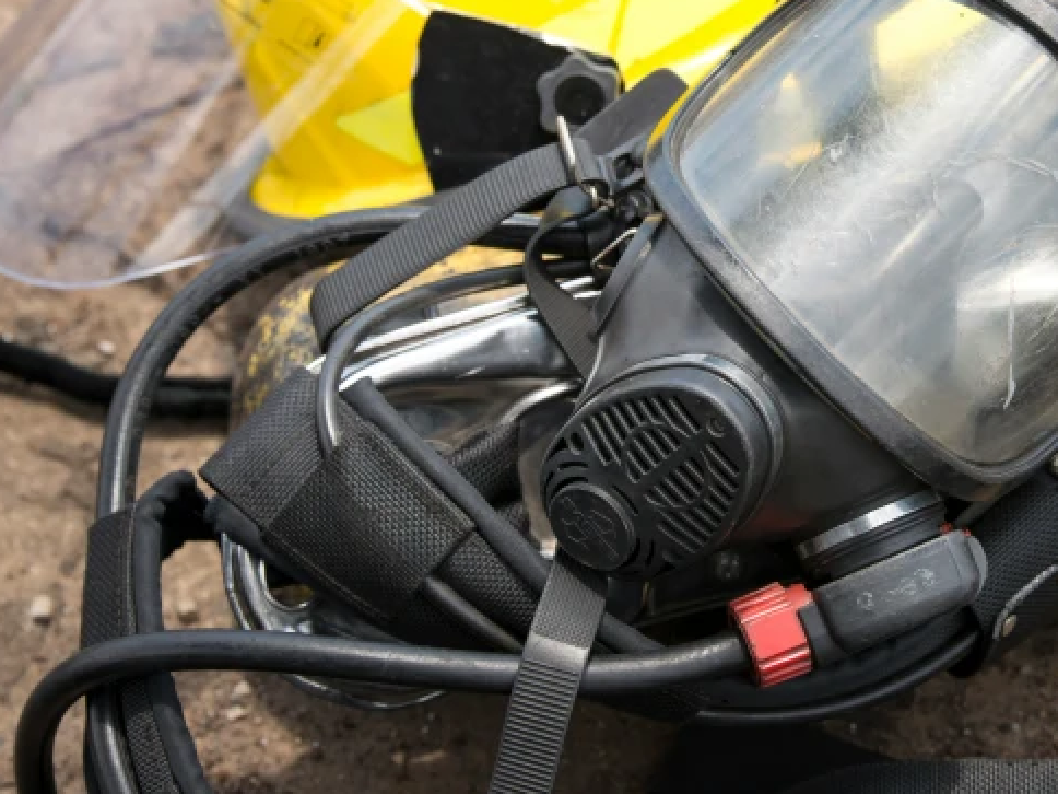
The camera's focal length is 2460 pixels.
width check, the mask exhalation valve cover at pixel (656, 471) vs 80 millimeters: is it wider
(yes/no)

No

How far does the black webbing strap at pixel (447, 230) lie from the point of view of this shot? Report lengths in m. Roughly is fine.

0.73 meters

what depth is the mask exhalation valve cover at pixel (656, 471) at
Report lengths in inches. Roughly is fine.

26 inches

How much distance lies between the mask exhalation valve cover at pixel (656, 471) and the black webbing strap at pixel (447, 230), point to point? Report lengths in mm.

115 millimeters

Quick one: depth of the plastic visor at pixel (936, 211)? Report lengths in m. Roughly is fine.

0.68 meters

